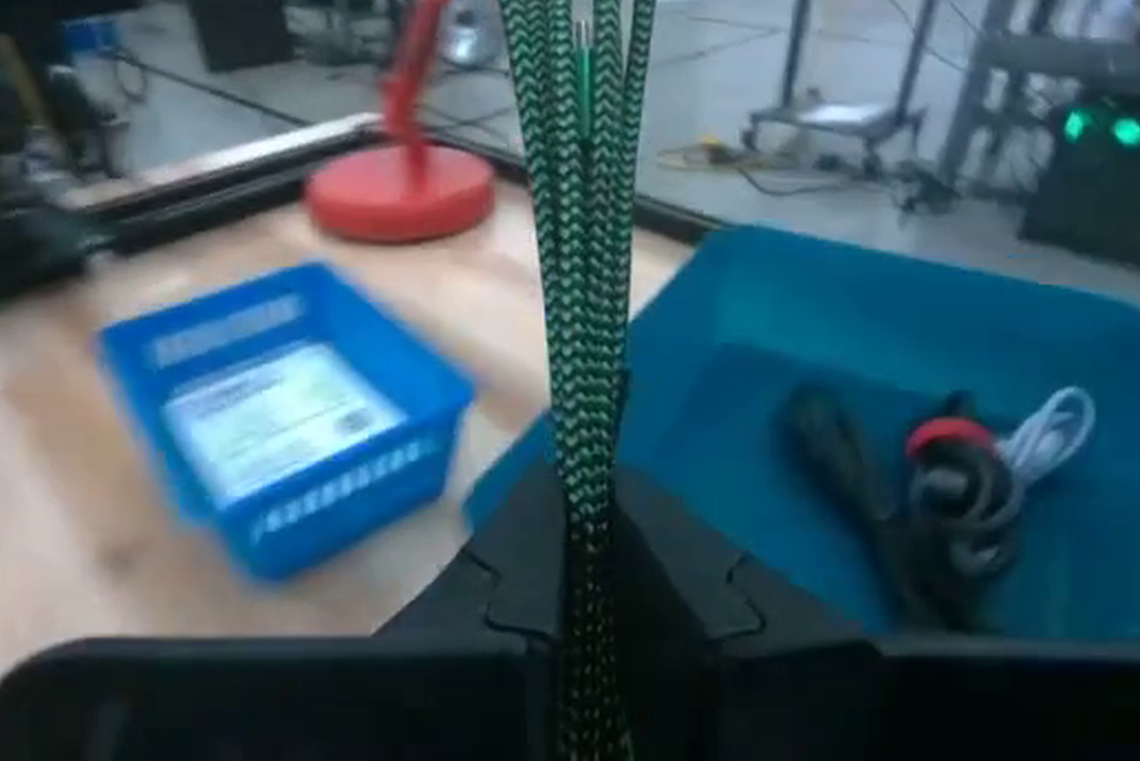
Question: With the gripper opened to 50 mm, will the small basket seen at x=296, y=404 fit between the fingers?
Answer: no

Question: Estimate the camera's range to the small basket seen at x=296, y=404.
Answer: about 342 mm

